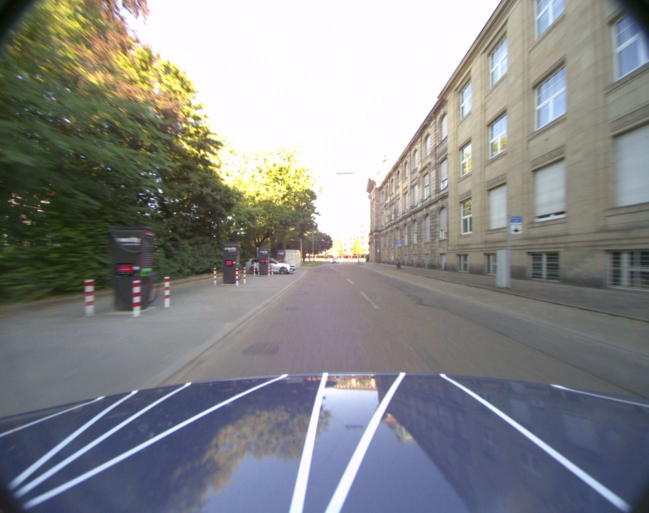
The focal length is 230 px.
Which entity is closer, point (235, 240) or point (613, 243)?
point (613, 243)

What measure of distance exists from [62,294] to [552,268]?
21648mm

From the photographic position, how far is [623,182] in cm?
812

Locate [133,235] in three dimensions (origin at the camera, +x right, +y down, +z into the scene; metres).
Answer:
(-5.19, -0.63, 6.15)

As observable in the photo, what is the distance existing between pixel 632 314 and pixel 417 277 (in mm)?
11935

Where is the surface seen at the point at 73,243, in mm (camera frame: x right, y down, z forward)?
(-8181, -498, 7392)

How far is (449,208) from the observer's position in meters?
19.4

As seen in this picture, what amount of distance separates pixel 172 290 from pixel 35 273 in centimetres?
432

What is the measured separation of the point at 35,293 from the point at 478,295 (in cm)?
1561

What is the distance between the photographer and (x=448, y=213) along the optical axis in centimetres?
1987

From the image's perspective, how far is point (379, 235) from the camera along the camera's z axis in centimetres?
4740

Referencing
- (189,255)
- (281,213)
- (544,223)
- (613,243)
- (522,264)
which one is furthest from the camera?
(281,213)

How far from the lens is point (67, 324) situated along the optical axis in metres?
5.55

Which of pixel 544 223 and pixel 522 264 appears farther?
pixel 522 264

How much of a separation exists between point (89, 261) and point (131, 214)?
2.81 meters

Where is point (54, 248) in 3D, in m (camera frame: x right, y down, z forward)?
(-8.57, -0.32, 7.20)

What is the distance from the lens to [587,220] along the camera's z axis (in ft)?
29.3

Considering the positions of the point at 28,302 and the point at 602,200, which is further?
the point at 602,200

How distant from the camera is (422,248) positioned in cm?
2568

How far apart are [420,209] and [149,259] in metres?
25.2

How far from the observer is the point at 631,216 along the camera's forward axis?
7.75 meters

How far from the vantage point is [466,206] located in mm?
18522

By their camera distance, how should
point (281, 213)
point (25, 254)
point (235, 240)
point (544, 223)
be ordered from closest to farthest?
point (25, 254) → point (544, 223) → point (235, 240) → point (281, 213)
